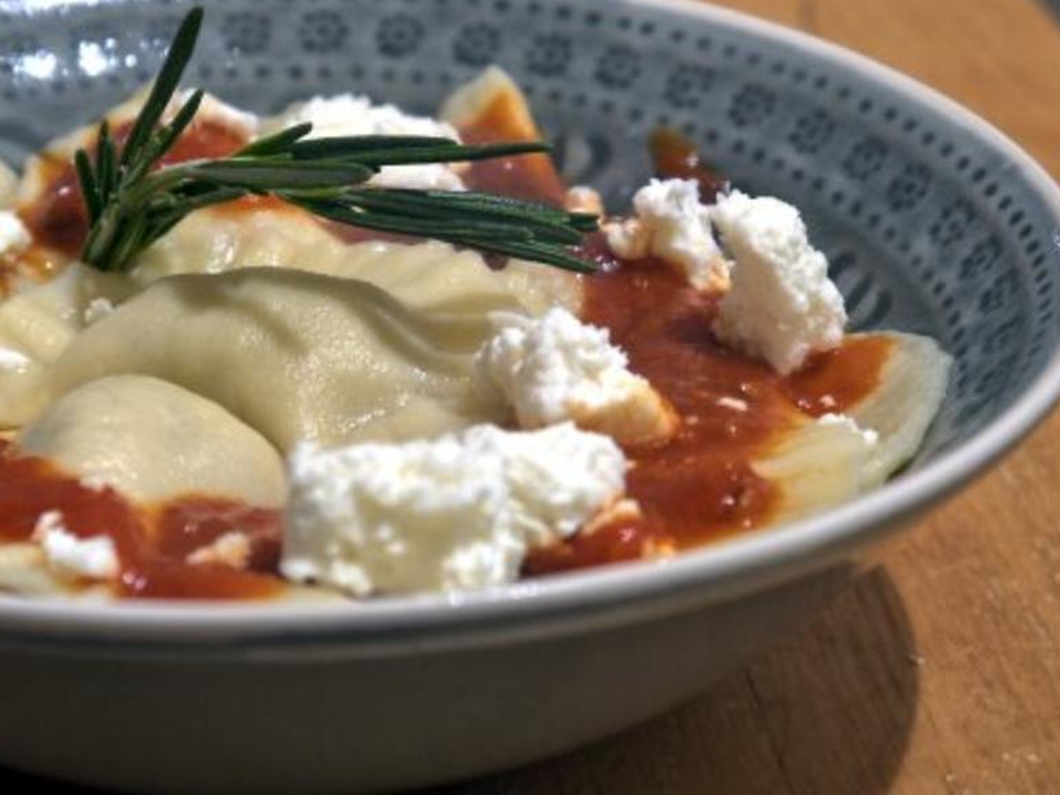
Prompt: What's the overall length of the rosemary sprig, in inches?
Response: around 2.7 inches

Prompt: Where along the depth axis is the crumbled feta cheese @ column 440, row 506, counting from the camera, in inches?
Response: Its depth is about 15.2 inches.

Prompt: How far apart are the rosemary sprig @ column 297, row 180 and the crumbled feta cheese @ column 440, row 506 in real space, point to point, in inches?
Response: ~3.4 inches

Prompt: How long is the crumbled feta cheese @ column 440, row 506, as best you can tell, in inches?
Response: It's 1.5 inches long.

